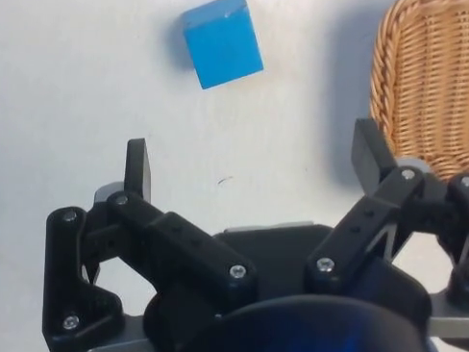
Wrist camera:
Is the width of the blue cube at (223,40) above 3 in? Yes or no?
no
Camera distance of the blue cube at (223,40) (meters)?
~0.434 m
